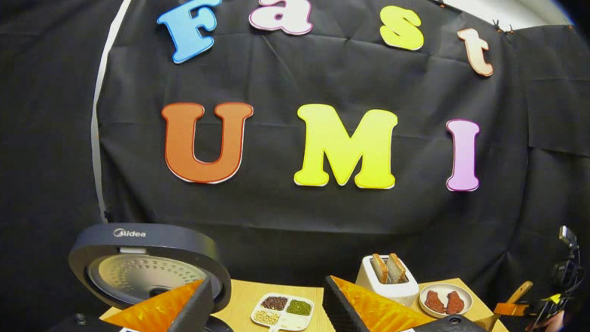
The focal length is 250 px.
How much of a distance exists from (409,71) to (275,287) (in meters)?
0.909

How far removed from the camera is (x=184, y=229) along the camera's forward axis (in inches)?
9.27

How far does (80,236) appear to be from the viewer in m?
0.178

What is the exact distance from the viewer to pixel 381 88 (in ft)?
2.384

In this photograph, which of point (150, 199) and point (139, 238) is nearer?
point (139, 238)

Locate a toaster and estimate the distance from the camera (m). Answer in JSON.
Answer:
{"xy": [387, 279], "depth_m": 0.470}

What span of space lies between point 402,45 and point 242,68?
1.911 feet

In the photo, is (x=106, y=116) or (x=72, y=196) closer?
(x=72, y=196)

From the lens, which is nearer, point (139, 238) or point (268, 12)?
point (139, 238)

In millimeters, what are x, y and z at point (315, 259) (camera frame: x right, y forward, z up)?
(71, 721, -341)

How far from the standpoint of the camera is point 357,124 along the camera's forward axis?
2.407ft

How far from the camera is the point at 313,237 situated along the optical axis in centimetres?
71.7

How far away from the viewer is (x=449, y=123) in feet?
2.363

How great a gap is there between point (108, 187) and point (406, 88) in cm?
114.0

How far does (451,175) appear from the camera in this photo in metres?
0.722

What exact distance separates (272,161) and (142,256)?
0.549 metres

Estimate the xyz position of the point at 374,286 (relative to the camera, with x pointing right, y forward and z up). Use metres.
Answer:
(0.175, 0.432, -0.286)

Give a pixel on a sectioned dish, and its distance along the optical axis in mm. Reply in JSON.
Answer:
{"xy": [283, 312], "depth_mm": 492}

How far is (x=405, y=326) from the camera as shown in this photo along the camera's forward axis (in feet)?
0.243
